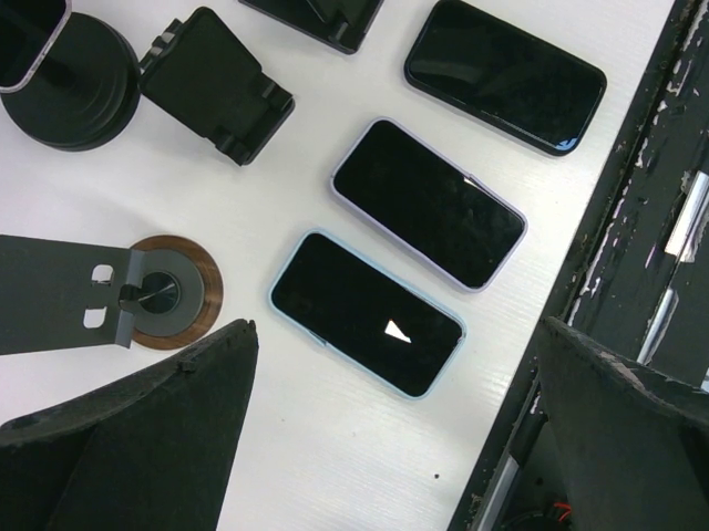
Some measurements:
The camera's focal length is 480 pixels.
Please determine how far apart the spot at x=98, y=60 and the flat black plate seen at x=28, y=292 are.
Just about 217 mm.
Give me the range from the camera to the spot at x=519, y=242.
The spot at x=519, y=242 sits about 360 mm away.
Find the depth of the flat black plate seen at x=28, y=292.
Approximately 290 mm.
